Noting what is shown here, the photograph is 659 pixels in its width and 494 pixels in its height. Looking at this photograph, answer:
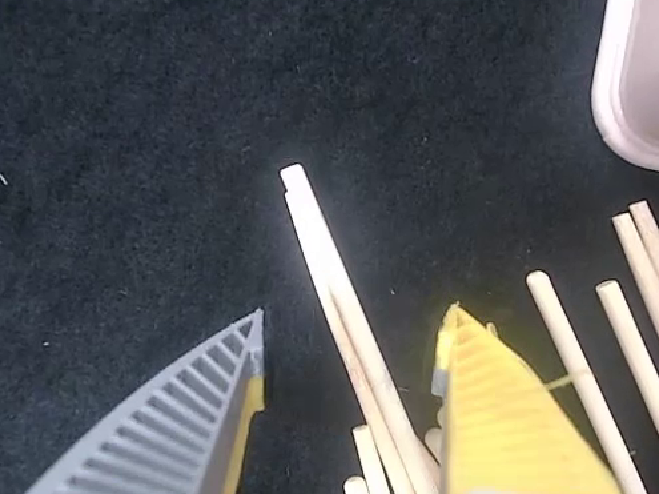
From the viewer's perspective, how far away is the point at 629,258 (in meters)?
0.167

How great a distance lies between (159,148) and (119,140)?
1.1 cm

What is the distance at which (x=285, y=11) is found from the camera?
165mm

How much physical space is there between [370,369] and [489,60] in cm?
9.0

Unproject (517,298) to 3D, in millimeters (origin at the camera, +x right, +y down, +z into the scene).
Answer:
(51, 14, 166)

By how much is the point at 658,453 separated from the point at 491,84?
11.1 cm

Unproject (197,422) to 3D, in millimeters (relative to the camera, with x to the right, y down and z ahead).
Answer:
(-21, 29, 99)

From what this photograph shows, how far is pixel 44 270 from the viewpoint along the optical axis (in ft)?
0.528

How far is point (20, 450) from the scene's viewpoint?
160mm

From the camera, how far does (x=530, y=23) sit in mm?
168

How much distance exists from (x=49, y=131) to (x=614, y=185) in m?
0.154

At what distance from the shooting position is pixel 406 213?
165mm

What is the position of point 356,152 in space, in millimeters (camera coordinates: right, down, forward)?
(7, -26, 165)

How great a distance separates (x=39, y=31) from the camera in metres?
0.162

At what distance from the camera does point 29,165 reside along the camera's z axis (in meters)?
0.161

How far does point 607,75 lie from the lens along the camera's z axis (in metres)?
0.164

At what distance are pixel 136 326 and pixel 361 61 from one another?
9.4 cm

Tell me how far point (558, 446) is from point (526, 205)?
0.282ft
